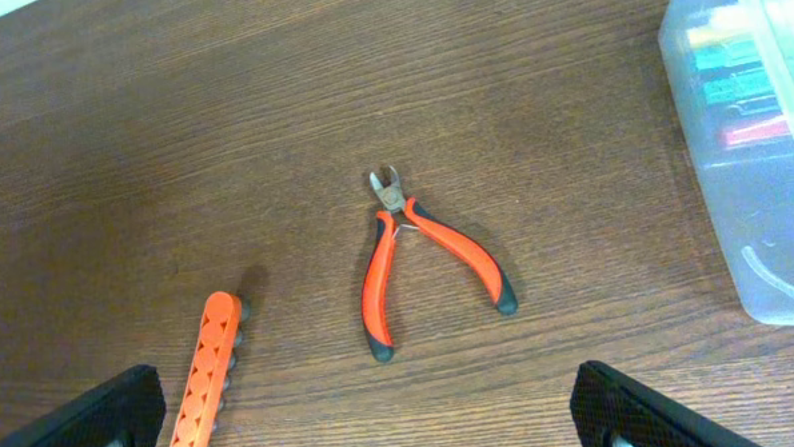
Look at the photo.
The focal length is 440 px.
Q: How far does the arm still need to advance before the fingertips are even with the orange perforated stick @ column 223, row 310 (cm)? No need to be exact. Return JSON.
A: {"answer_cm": 14}
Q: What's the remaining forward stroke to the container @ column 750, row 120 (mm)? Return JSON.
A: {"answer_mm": 82}
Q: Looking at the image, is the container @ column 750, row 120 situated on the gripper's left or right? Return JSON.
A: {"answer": "right"}
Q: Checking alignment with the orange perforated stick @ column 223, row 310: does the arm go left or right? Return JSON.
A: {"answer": "left"}
